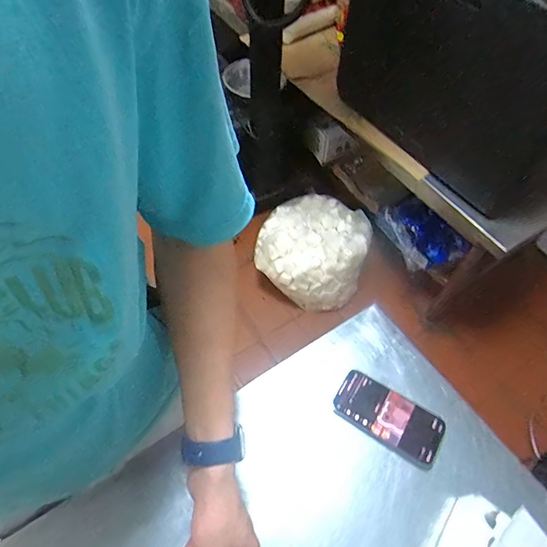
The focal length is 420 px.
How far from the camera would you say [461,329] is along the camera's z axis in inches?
60.09

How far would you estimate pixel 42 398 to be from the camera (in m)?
0.279

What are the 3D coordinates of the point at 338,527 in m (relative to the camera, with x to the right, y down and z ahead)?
(0.079, 0.310, 0.508)

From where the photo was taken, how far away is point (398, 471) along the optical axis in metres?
0.531

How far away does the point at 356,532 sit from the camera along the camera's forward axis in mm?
507

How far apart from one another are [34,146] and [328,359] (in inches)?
19.71

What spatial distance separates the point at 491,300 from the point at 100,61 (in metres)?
1.507

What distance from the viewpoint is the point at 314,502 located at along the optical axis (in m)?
0.519

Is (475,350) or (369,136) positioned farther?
(475,350)

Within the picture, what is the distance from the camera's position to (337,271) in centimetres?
140.4

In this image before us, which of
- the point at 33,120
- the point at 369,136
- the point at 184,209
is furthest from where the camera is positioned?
the point at 369,136

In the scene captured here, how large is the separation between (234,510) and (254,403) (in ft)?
0.596

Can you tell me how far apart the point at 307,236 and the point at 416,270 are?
0.426 metres

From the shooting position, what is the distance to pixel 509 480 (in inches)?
20.81

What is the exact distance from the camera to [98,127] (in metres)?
0.202

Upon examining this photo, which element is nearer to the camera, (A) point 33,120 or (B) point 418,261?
(A) point 33,120

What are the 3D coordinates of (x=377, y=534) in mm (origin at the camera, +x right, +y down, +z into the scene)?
(127, 318, 507)

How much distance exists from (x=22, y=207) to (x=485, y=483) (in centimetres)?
59.3

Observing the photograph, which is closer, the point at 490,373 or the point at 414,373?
the point at 414,373

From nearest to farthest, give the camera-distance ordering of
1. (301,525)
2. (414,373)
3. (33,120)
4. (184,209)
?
1. (33,120)
2. (184,209)
3. (301,525)
4. (414,373)

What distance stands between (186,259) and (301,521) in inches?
14.34

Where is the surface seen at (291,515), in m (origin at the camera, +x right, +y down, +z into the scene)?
(0.022, 0.298, 0.512)

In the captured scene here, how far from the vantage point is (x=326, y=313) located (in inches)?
59.75
